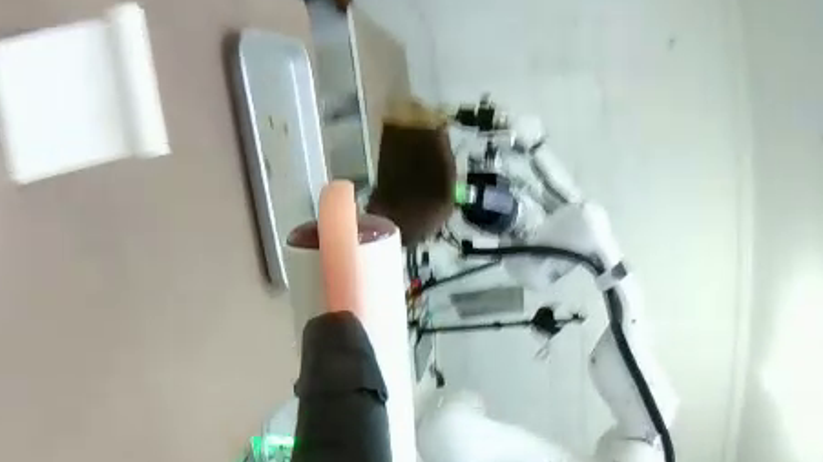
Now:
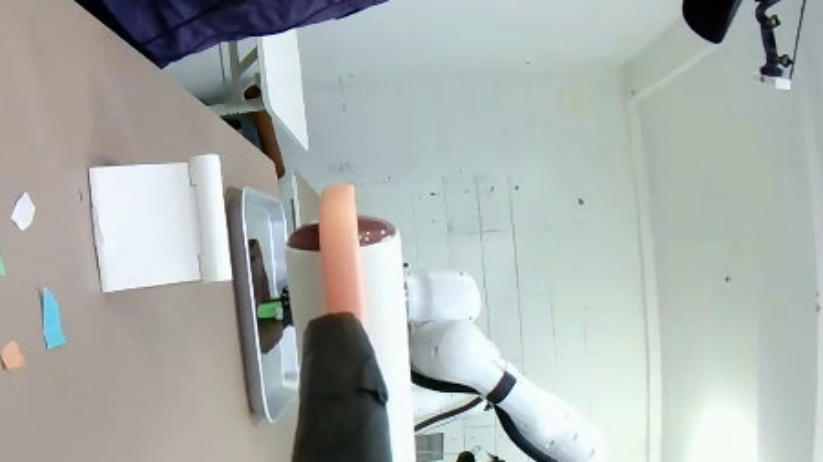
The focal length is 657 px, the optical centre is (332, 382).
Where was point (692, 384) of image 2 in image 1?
[784, 248]
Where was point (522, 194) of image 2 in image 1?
[609, 34]
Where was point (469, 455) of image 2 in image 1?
[548, 311]
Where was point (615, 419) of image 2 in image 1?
[704, 276]
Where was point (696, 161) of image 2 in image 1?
[791, 12]
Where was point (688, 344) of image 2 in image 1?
[782, 204]
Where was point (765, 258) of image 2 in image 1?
out of view
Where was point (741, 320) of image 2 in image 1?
out of view
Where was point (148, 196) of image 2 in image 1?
[61, 68]
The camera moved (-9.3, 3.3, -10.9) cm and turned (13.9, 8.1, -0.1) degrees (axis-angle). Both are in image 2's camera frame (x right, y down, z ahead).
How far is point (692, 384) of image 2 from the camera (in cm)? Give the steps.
In image 1: (784, 248)
Lens distortion: too large to triangulate
Estimated depth ≈ 336.3 cm
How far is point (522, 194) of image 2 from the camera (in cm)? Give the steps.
In image 1: (609, 34)
Lens distortion: too large to triangulate
Estimated depth ≈ 390.4 cm
